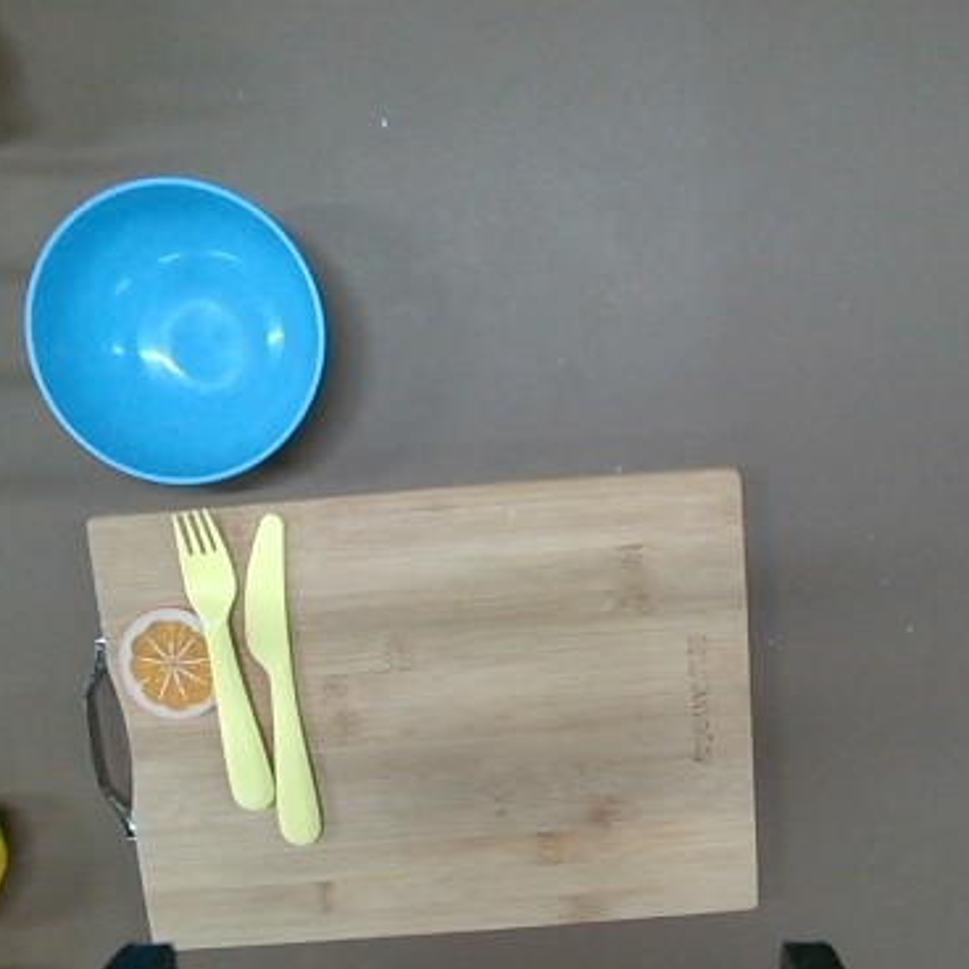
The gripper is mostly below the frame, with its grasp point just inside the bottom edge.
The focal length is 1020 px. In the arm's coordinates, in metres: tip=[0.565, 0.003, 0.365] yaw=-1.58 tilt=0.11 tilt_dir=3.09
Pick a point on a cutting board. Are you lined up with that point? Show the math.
Cutting board: pixel (522, 654)
Going straight down, the gripper lands at: (528, 561)
Offset right in the picture ~ -0.004 m
Offset up in the picture ~ -0.048 m
Picture right, in the arm's axes = (cos(yaw), sin(yaw)) = (cos(-1.58), sin(-1.58)) = (-0.009, -1.000)
Picture up, in the arm's axes = (-sin(yaw), cos(yaw)) = (1.000, -0.009)
Move = offset right * picture right + offset up * picture up = -0.004 * (-0.009, -1.000) + (-0.048) * (1.000, -0.009) = (-0.048, 0.004) m
Goal = tip + move = (0.565, 0.003) + (-0.048, 0.004) = (0.517, 0.007) m
Length of the move = sqrt((-0.048)**2 + 0.004**2) = 0.048 m
Lined up (within 0.02 m)? 0.048 >= 0.02, so no
